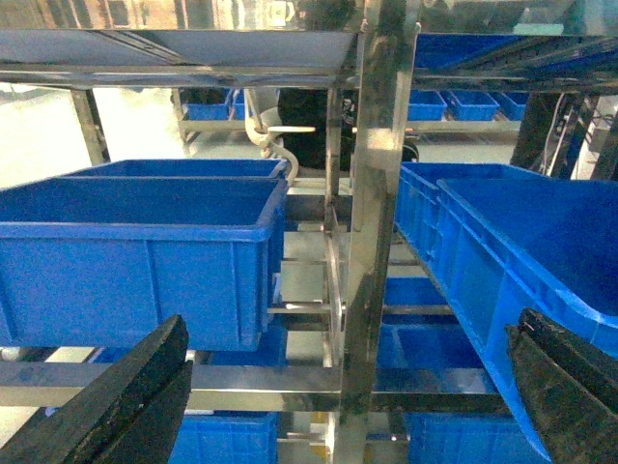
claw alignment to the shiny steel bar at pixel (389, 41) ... Right 4.3 cm; up 5.4 cm
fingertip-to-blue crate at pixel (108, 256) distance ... 44.4 cm
